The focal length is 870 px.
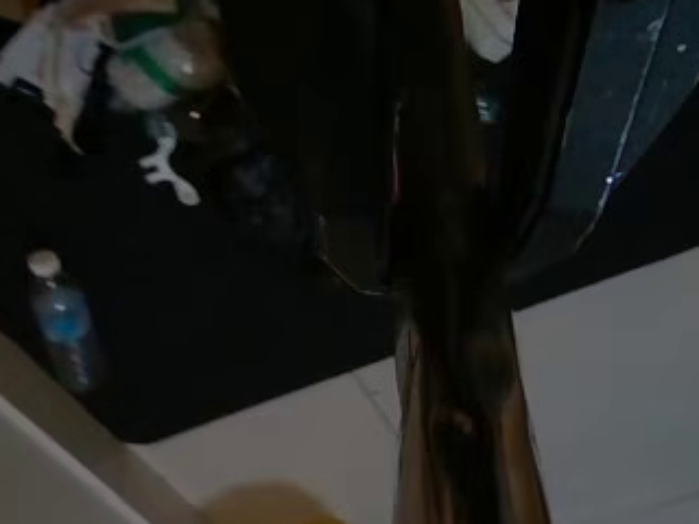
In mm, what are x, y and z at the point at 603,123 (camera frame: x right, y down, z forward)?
(22, -12, 75)

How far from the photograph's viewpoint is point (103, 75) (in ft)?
2.464

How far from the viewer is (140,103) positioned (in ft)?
2.486

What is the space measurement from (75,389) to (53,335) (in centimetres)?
8.2

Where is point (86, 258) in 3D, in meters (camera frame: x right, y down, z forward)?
(-0.262, -0.002, 0.870)

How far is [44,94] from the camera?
2.477 feet

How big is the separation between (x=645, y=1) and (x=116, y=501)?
99.0cm

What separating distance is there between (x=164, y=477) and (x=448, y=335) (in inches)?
41.94

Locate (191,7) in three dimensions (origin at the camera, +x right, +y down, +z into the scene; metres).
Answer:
(-0.123, -0.195, 0.702)

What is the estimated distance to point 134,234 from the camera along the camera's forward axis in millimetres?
858

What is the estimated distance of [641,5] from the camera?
6.7 centimetres

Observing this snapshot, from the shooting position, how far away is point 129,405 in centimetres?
99.0

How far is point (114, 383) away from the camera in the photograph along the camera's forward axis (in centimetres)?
96.9

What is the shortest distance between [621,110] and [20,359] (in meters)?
0.938

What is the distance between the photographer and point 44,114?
0.780m

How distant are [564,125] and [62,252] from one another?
0.845 meters

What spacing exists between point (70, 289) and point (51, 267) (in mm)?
32

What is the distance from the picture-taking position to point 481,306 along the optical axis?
8.7 centimetres
